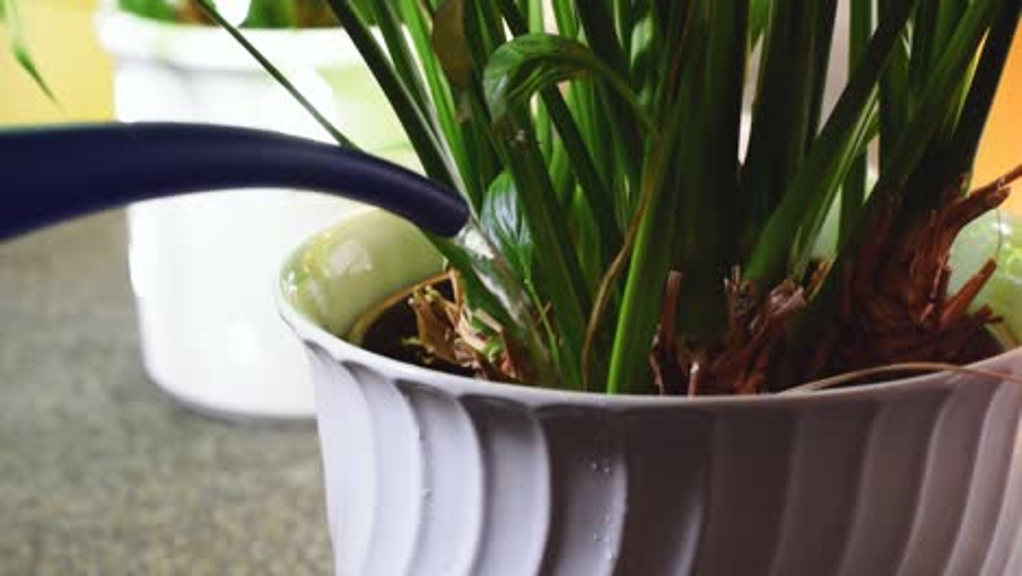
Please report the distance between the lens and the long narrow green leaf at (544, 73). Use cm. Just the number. 55.3
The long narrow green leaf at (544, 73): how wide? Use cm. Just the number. 1.5
